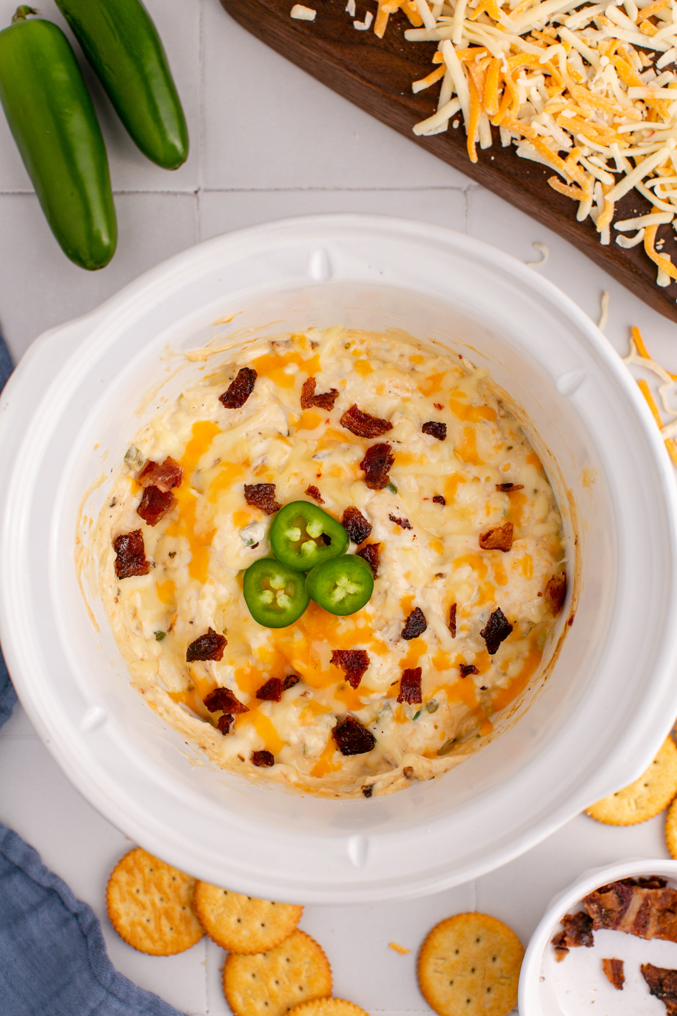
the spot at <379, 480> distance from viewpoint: 0.38 metres.
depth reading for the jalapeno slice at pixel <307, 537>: 0.37 metres.
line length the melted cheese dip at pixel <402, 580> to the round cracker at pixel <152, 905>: 0.20 metres.
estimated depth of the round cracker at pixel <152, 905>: 0.45 metres.
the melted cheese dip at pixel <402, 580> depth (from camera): 0.38 metres.
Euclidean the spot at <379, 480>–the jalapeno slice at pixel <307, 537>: 0.03 metres.
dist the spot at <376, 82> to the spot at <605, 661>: 0.25 metres.
